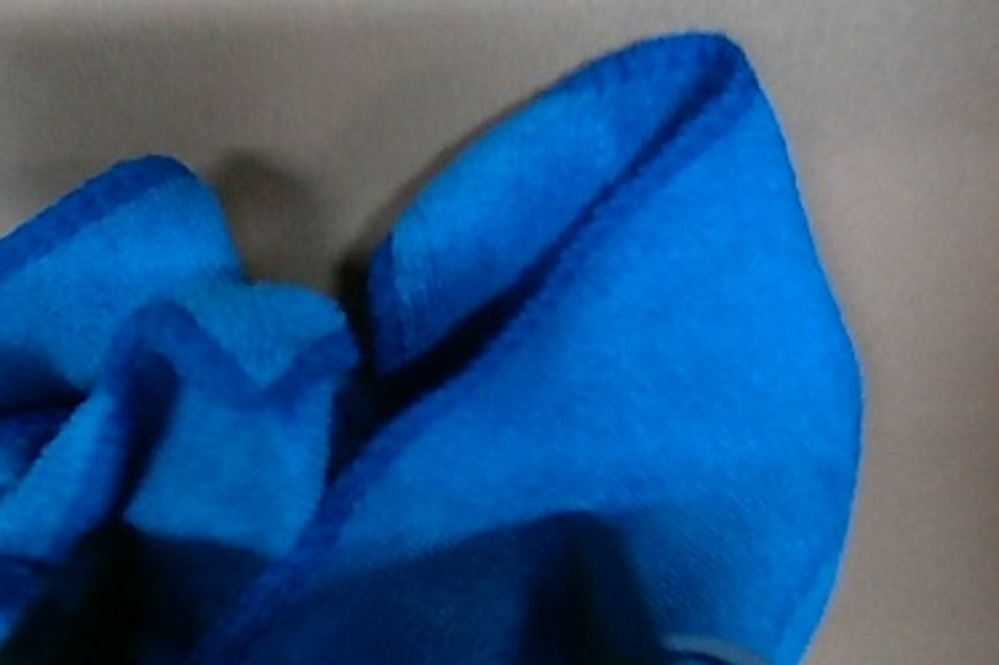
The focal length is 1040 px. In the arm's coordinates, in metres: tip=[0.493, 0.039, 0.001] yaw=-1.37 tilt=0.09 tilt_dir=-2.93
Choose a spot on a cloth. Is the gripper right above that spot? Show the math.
Cloth: pixel (439, 348)
Where the gripper would land: (349, 570)
Offset right in the image ≈ 0.013 m
Offset up in the image ≈ 0.041 m
Image right, in the arm's axes = (cos(yaw), sin(yaw)) = (cos(-1.37), sin(-1.37)) = (0.199, -0.980)
Image up, in the arm's axes = (-sin(yaw), cos(yaw)) = (0.980, 0.199)
Move = offset right * image right + offset up * image up = 0.013 * (0.199, -0.980) + 0.041 * (0.980, 0.199) = (0.043, -0.005) m
Target = tip + move = (0.493, 0.039) + (0.043, -0.005) = (0.536, 0.034) m
Distance to move = sqrt(0.043^2 + (-0.005)^2) = 0.043 m
Lined up (within 0.02 m)? 0.043 >= 0.02, so no
